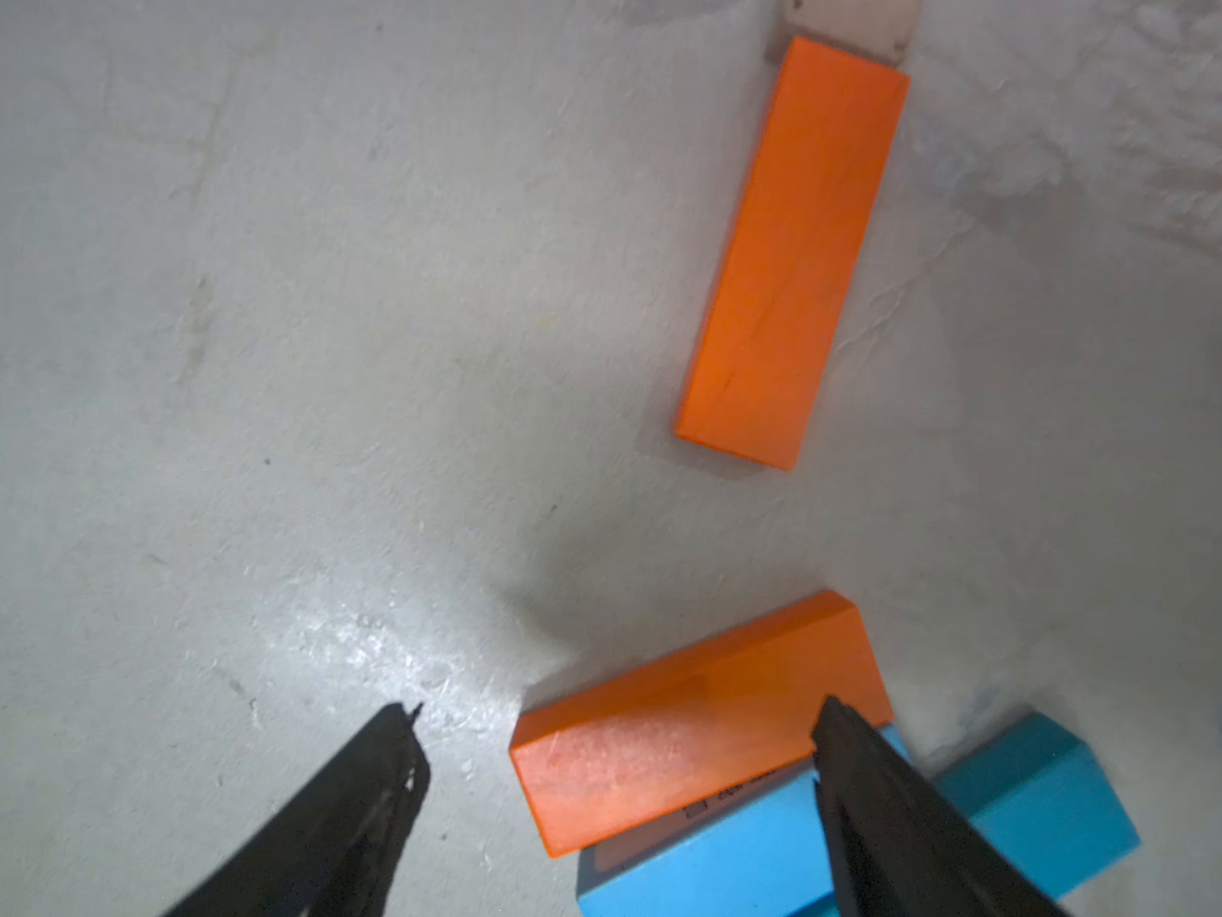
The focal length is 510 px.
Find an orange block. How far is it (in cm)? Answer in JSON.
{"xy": [698, 720], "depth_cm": 12.4}
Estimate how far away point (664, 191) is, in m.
0.130
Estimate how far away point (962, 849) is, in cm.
6.4
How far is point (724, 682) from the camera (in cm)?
12.4
